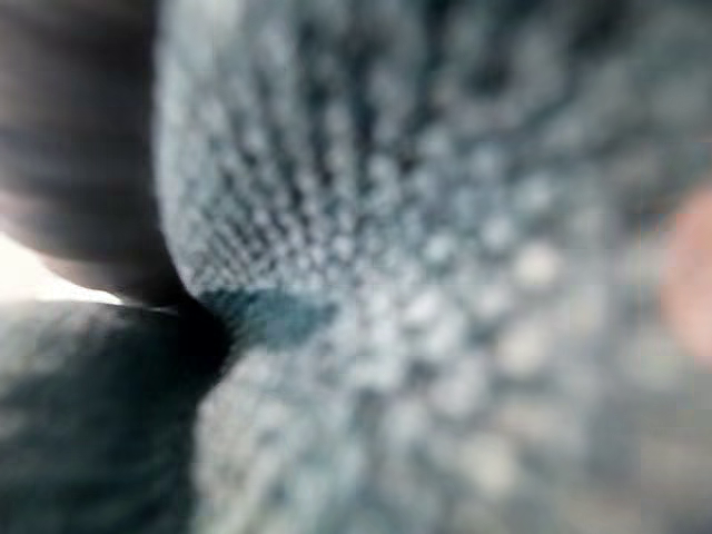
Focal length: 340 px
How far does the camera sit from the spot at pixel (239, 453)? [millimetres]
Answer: Around 34 mm.
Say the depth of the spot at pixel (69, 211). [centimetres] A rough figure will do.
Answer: I'd estimate 4 cm.
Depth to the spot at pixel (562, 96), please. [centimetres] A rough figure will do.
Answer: Roughly 3 cm from the viewpoint.
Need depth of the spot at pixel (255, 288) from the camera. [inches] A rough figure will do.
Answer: Around 2 in.
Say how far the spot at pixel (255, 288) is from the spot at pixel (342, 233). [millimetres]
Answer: My estimate is 17 mm.
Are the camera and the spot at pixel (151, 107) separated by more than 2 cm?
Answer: yep
